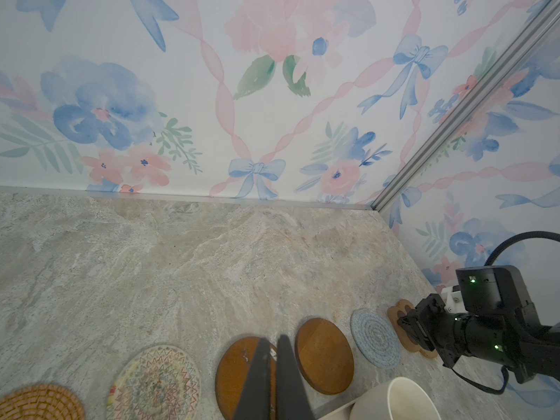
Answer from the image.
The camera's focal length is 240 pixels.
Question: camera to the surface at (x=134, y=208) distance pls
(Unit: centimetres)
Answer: Approximately 43.7 cm.

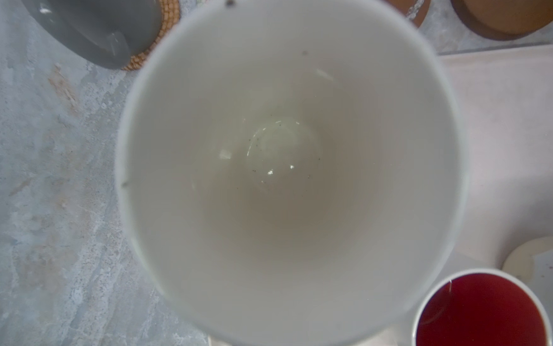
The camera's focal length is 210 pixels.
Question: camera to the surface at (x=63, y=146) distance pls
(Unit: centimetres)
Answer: Approximately 22.8 cm.

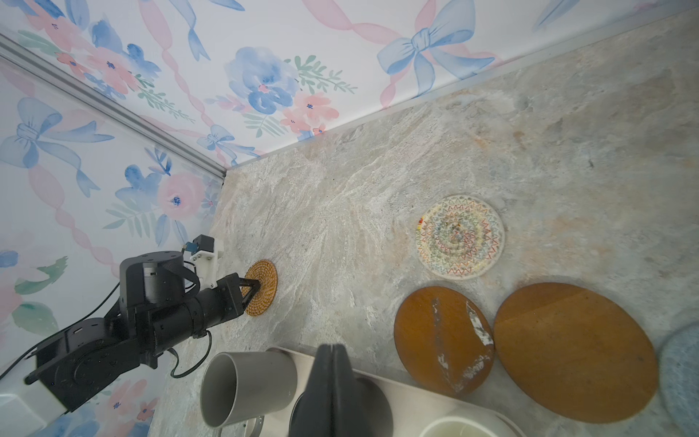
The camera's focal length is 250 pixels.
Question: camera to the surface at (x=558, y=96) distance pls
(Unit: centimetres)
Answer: Approximately 30.8 cm.

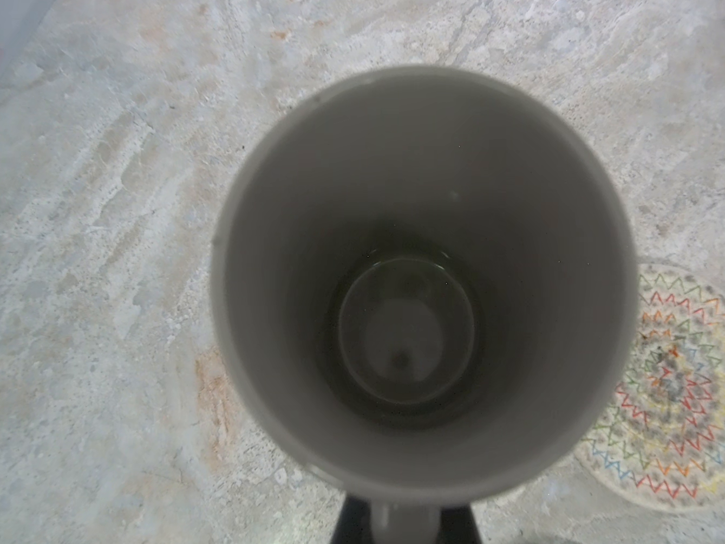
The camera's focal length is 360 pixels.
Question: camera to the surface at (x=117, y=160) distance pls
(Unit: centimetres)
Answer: Approximately 22.5 cm.

